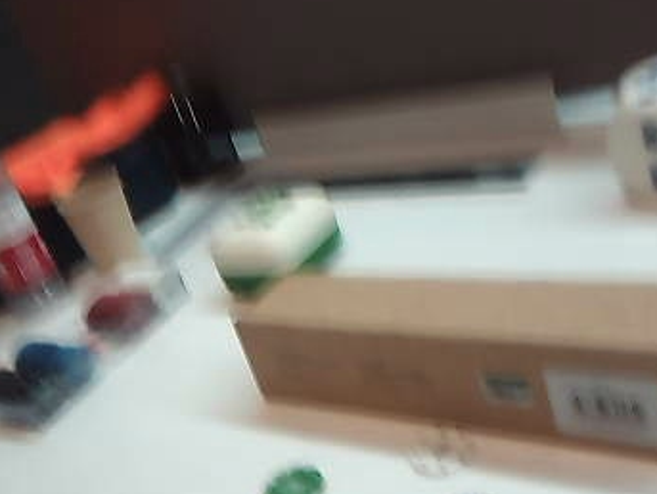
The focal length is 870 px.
**Question:** Does the camera see the spot at column 242, row 280 at a greater distance than the spot at column 307, row 439?
1) Yes
2) No
**Answer:** 1

**Question:** What is the depth value of the spot at column 577, row 276?
1) 28.9 cm
2) 63.1 cm
3) 138.0 cm
**Answer:** 2

**Question:** What's the z-distance of the spot at column 339, row 391 from the camera?
1) 29.0 cm
2) 56.4 cm
**Answer:** 2

**Question:** What's the distance to the spot at column 521, row 66 from the camera position?
1) 52.9 cm
2) 86.5 cm
3) 32.4 cm
4) 141.4 cm
**Answer:** 2

**Question:** nearer the camera? the spot at column 332, row 280 or the spot at column 202, row 324
1) the spot at column 202, row 324
2) the spot at column 332, row 280
**Answer:** 2

**Question:** How long would a straight line from the spot at column 202, row 324 to the spot at column 332, row 280 be?
1) 19.7 cm
2) 13.3 cm
**Answer:** 1

